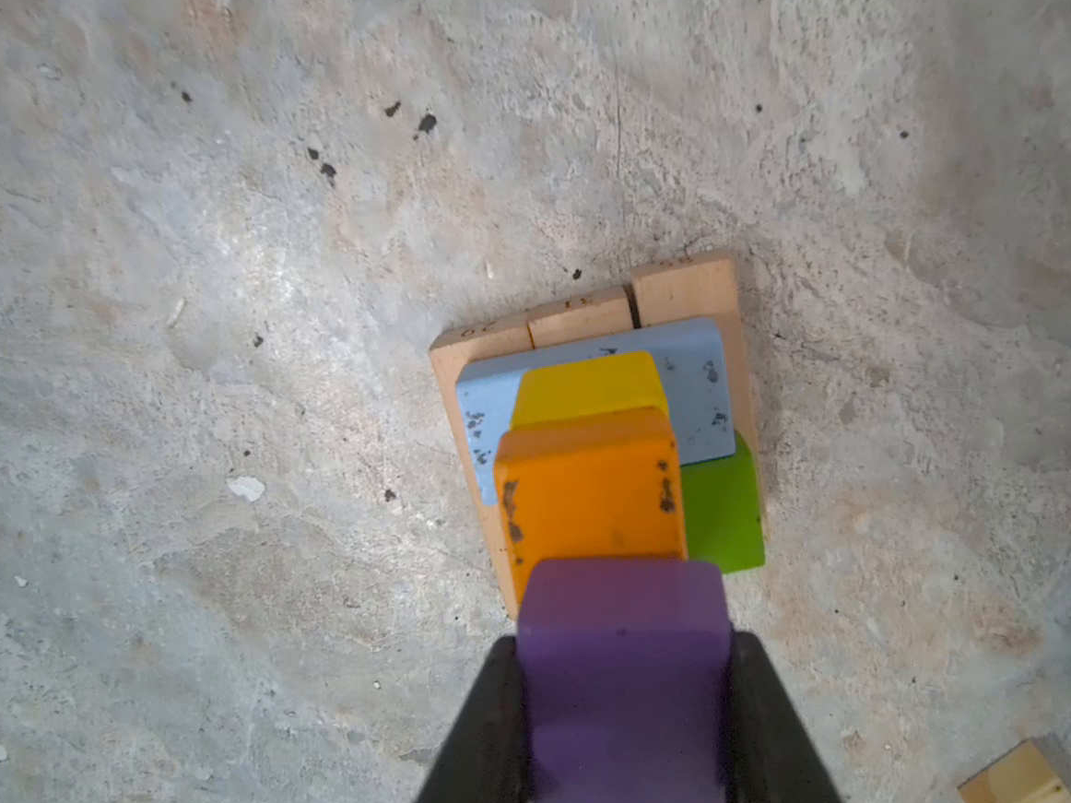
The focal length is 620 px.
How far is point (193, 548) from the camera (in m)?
0.171
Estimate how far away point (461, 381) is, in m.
0.137
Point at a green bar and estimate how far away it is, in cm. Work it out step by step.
Pixel: (723, 513)
Edges: (718, 458), (728, 573)
Size in the image = sqrt((728 - 718)^2 + (573 - 458)^2) = 115 px
Real size: about 2.8 cm
Distance from the camera = focal length * real size / size in the image = 620 * 2.8 / 115 = 15.1 cm
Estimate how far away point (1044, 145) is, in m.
0.165
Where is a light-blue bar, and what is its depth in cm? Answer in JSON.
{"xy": [700, 383], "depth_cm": 14.1}
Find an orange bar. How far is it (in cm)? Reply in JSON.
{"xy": [589, 489], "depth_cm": 9.6}
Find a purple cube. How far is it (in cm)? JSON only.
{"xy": [624, 633], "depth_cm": 8.4}
